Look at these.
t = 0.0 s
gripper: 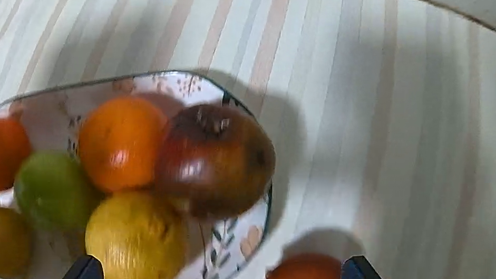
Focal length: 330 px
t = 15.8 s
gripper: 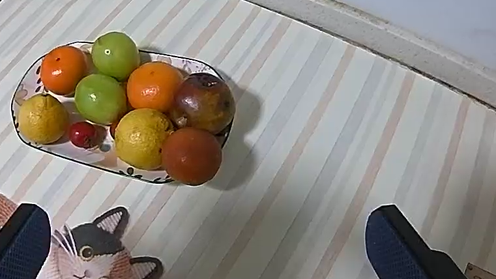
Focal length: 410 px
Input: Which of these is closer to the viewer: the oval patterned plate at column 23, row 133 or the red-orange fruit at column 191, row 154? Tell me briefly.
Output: I'd say the red-orange fruit.
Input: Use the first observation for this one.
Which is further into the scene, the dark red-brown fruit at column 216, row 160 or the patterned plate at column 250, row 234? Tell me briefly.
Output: The more distant is the patterned plate.
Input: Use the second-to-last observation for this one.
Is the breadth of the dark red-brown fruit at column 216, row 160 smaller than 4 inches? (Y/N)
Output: Y
